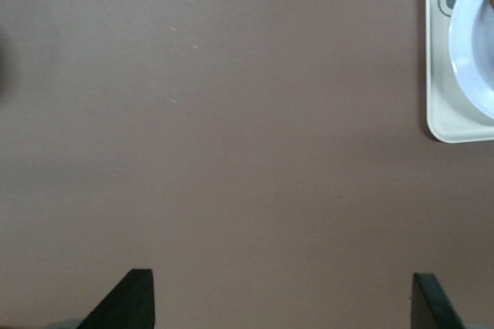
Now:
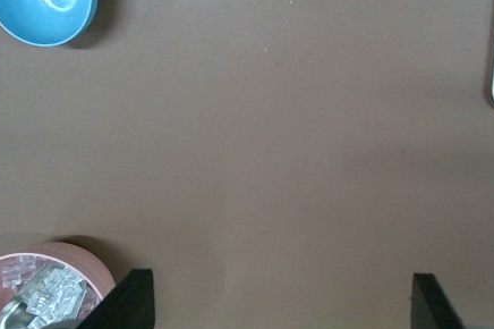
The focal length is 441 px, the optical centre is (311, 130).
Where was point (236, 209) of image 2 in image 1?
[163, 277]
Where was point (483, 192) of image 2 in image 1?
[430, 229]
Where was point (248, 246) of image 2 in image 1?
[182, 316]
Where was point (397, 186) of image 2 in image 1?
[337, 233]
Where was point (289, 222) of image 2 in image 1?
[224, 285]
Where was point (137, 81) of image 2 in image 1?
[33, 149]
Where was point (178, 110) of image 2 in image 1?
[84, 177]
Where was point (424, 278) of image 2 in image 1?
on the gripper
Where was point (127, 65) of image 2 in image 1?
[18, 133]
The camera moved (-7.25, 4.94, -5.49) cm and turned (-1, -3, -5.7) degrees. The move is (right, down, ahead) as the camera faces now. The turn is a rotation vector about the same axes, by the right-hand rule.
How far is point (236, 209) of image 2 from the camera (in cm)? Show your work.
Same point in image 1: (163, 277)
Lens distortion: small
Without the rotation = (163, 277) rotated by (1, 3, 5.7) degrees = (176, 252)
Disparity in x = 176 - 236 = -60 px
Pixels from centre = 176 - 311 = -135 px
Depth = (focal length * move right - pixels from centre * move ahead) / disparity = (441 * (-7.25) - (-135) * (-5.49)) / (-60) = (-3197.25 - 741.15) / (-60) = -3938.4 / (-60) = 65.6 cm
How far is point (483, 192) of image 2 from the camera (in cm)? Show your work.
Same point in image 1: (430, 229)
Lens distortion: small
Without the rotation = (430, 229) rotated by (1, 3, 5.7) degrees = (444, 235)
Disparity in y = 235 - 192 = 43 px
Pixels from centre = 235 - 130 = 105 px
Depth = (focal length * move down - pixels from centre * move ahead) / disparity = (441 * 4.94 - 105 * (-5.49)) / 43 = (2178.54 - (-576.45)) / 43 = 2754.99 / 43 = 64.1 cm
